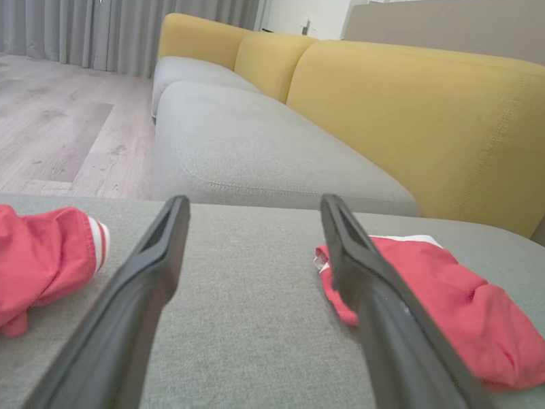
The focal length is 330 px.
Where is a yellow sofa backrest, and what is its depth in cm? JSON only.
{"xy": [468, 122], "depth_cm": 72.4}
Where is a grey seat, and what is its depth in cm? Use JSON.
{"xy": [241, 154], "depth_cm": 68.2}
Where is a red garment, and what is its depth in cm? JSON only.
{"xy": [499, 343], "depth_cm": 22.9}
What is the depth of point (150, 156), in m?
1.499
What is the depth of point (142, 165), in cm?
138.5
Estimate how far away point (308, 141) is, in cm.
87.6
